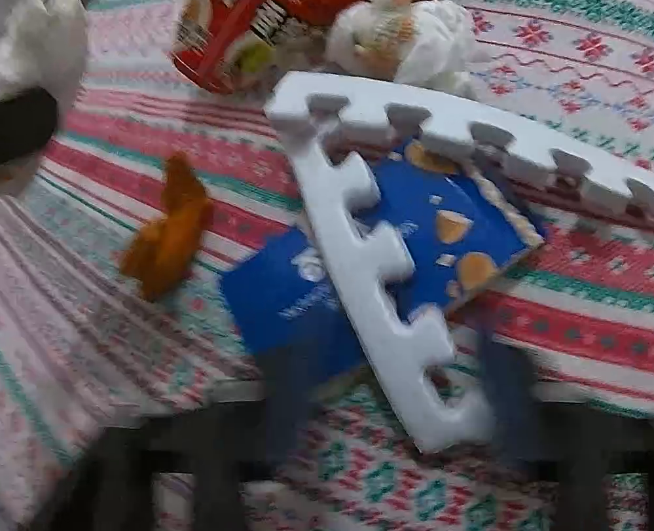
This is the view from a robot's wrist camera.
In camera coordinates, pixel column 148, row 357 has a depth of 170 millimeters.
Looking at pixel column 113, row 229 and pixel column 256, row 292, what sits nearer the lens is pixel column 256, row 292.
Pixel column 81, row 284 and pixel column 315, row 89 differ in depth, and the closer of them is pixel column 315, row 89.
The camera is separated from pixel column 513, row 241 by 114 millimeters.
The distance between the lens and pixel column 626, row 15 is 126 millimeters.
The distance from pixel column 626, row 15 to pixel column 256, row 292 is 210 millimeters.
